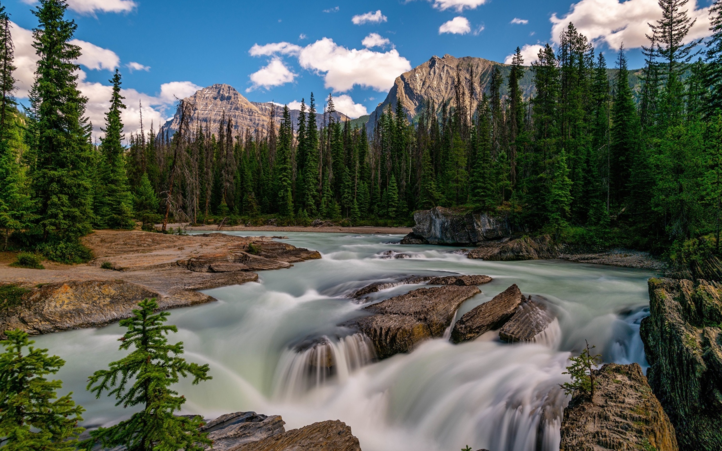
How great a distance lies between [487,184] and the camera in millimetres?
28484

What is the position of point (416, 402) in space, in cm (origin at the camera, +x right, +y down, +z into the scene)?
(121, 384, 687)

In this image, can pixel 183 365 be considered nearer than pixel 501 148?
Yes

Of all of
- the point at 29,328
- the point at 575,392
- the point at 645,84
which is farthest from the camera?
the point at 645,84

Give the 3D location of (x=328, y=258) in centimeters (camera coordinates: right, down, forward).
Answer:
(-220, 219, 2120)

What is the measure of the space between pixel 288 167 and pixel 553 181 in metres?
39.7

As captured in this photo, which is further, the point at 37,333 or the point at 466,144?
the point at 466,144

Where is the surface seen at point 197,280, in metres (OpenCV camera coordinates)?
(-6.70, 2.26, 13.04)

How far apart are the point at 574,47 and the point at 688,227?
80.6 feet

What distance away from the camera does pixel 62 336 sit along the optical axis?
8662mm

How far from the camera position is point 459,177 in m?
38.7

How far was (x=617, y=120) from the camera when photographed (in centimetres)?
2816

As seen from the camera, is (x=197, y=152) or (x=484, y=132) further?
(x=197, y=152)

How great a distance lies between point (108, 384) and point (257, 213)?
48.2 meters

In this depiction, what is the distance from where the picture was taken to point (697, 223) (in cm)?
1600

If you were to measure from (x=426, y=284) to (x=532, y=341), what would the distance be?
519cm

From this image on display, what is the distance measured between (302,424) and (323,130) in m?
58.2

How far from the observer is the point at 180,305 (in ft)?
35.6

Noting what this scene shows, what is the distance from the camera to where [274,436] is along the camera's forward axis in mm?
4456

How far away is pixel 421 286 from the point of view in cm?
1263

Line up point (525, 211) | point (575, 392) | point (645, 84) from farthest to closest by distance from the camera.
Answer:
point (645, 84), point (525, 211), point (575, 392)

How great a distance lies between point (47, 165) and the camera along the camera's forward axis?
50.3 ft

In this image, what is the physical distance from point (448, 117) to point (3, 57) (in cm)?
5786
